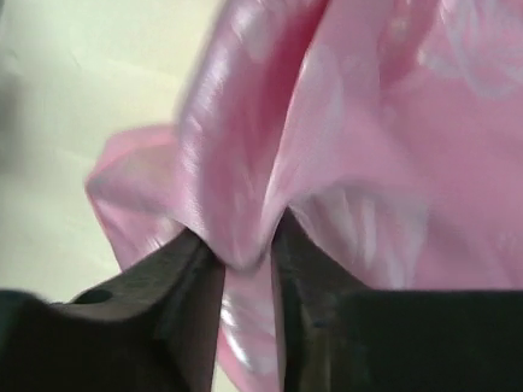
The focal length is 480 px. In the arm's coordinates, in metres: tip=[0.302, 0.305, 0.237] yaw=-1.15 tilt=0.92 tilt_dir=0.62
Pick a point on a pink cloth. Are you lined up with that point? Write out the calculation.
Pink cloth: pixel (415, 87)
Going straight down, the gripper lands at: (332, 180)
Offset right in the image ≈ 0.058 m
Offset up in the image ≈ 0.059 m
Image right, in the arm's axes = (cos(yaw), sin(yaw)) = (cos(-1.15), sin(-1.15)) = (0.408, -0.913)
Image up, in the arm's axes = (-sin(yaw), cos(yaw)) = (0.913, 0.408)
Move = offset right * image right + offset up * image up = 0.058 * (0.408, -0.913) + 0.059 * (0.913, 0.408) = (0.078, -0.029) m
Target = tip + move = (0.302, 0.305) + (0.078, -0.029) = (0.380, 0.276) m
Distance to move = sqrt(0.078^2 + (-0.029)^2) = 0.083 m
Lined up (within 0.02 m)? 0.083 >= 0.02, so no
